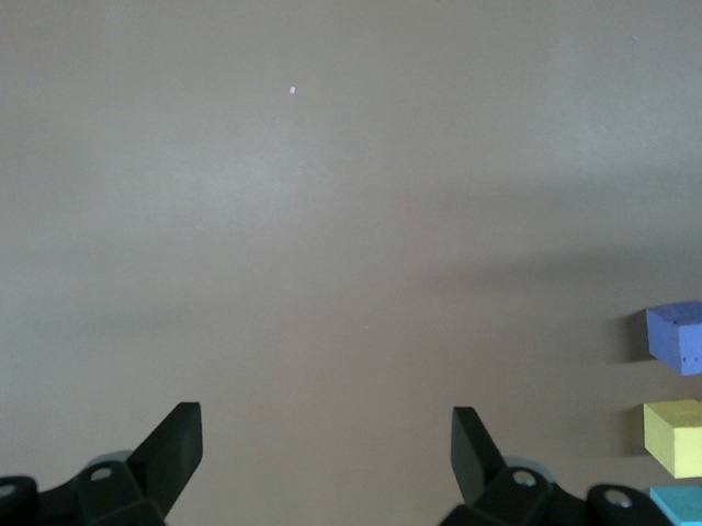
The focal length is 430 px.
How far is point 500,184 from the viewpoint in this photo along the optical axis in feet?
1.637

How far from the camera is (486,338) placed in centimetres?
53.6

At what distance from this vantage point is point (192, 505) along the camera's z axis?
626 millimetres

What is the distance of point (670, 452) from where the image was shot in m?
0.487

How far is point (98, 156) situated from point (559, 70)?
0.565 metres

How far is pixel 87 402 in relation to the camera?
0.609 m

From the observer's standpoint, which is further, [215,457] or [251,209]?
[215,457]

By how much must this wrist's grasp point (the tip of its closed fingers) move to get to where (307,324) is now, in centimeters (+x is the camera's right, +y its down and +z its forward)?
(-5.1, 1.2, 39.0)

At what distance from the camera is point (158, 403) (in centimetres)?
59.8

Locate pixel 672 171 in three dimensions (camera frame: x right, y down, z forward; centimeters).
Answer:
(36.2, -11.0, 47.9)

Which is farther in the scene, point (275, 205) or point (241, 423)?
point (241, 423)

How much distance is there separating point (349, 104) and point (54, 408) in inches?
23.58

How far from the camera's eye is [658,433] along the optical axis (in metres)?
0.509

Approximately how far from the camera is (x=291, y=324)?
0.557 metres

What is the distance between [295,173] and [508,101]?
0.261 metres

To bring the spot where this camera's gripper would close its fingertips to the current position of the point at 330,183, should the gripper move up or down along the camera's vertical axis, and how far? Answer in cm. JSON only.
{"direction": "up", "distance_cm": 16.5}

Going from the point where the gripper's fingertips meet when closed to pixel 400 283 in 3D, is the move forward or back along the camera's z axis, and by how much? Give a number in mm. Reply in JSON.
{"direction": "forward", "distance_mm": 368}

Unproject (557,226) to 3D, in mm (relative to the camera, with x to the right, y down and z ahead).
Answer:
(241, -49, 502)

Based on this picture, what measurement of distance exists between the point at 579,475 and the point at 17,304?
0.804 m

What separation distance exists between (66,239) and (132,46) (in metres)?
0.263

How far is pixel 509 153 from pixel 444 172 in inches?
3.01

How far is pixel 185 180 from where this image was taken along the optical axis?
53.2cm

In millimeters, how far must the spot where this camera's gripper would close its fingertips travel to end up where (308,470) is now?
490

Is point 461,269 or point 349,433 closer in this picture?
point 461,269

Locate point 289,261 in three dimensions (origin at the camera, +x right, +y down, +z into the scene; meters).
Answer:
(-0.083, -0.008, 0.540)
